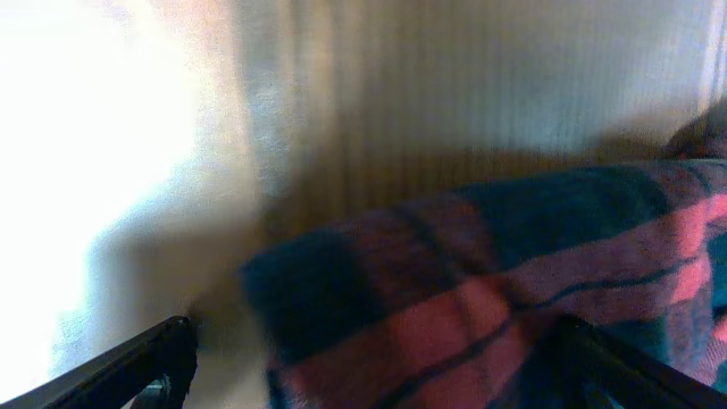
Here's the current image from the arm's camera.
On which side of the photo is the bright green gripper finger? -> The gripper fingers visible at the bottom left and bottom right are black, not bright green.
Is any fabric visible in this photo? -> Yes, there is.
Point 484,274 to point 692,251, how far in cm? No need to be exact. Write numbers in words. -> seven centimetres
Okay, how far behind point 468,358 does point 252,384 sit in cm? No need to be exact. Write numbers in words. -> three centimetres
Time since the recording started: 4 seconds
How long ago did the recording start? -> The recording started 4 seconds ago.
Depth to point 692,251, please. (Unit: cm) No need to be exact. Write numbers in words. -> ten centimetres
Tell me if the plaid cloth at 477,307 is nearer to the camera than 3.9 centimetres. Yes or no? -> no
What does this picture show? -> A blurry close-up shows a red and dark blue plaid cloth in front of a brownish surface, with dark gripper fingers at the bottom edge and a bright white area on the left.
